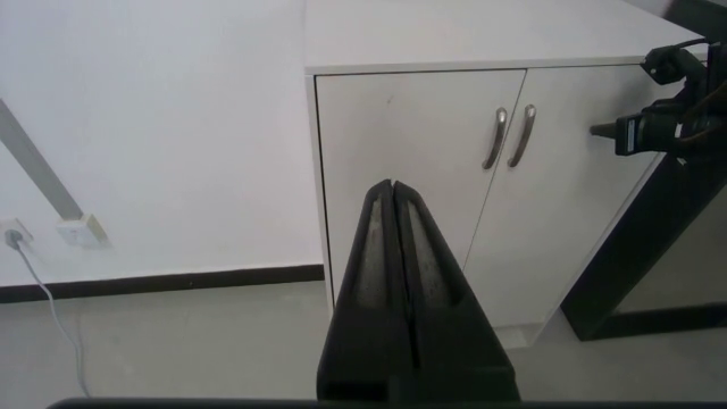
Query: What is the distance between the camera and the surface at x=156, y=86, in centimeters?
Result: Looks like 64.5cm.
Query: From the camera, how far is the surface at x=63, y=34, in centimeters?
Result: I'd say 57.6cm.
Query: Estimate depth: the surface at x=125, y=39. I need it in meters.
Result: Its depth is about 0.589m.
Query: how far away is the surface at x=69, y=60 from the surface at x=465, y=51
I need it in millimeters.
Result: ~627mm
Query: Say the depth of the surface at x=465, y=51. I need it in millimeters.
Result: Maybe 406mm.
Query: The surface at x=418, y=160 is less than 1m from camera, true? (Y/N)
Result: Y
